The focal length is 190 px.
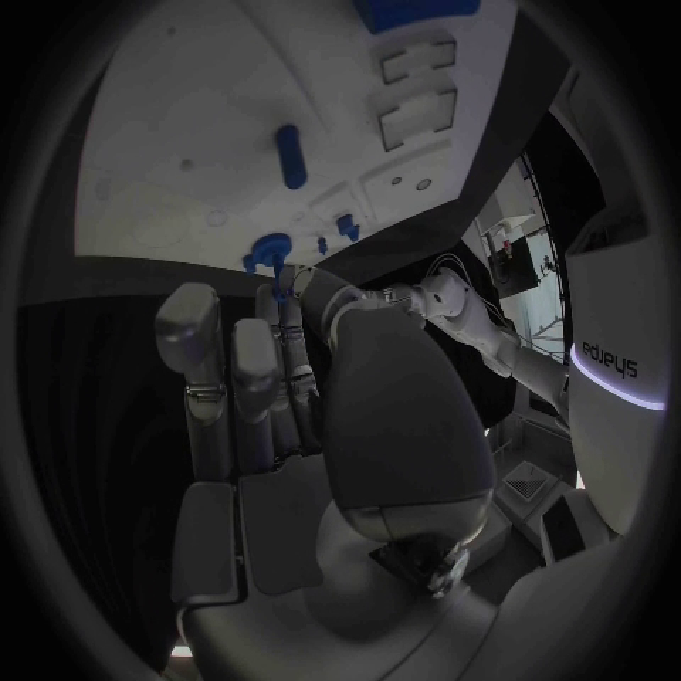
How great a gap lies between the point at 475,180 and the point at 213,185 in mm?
368

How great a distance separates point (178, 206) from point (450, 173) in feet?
1.048

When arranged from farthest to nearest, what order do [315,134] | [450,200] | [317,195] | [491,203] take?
[491,203] → [450,200] → [317,195] → [315,134]

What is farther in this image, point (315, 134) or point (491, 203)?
point (491, 203)

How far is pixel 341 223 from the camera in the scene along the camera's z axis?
0.243 metres

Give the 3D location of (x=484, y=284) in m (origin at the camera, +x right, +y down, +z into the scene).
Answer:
(1.186, -0.360, 1.238)

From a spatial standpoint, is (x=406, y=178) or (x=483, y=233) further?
(x=483, y=233)

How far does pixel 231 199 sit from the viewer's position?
0.452ft

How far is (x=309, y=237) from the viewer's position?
0.275m

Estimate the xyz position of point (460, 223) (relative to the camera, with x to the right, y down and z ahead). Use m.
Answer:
(0.329, -0.249, 0.410)

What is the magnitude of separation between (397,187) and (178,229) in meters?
0.255

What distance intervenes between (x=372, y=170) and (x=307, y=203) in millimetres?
79

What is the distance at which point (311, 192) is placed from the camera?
18.2 cm

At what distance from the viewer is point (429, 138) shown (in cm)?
13.6

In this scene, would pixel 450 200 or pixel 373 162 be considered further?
pixel 450 200

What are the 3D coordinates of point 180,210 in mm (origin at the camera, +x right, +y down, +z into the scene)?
(-134, -90, 118)

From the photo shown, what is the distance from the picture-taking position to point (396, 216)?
0.295 meters

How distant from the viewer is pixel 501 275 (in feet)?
4.304

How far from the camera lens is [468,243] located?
51.30 inches

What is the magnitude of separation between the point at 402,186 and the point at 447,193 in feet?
0.375

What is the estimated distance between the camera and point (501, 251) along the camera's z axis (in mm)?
1268

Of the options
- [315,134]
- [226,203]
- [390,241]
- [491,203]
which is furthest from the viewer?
[491,203]

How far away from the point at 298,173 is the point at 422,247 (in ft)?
1.786
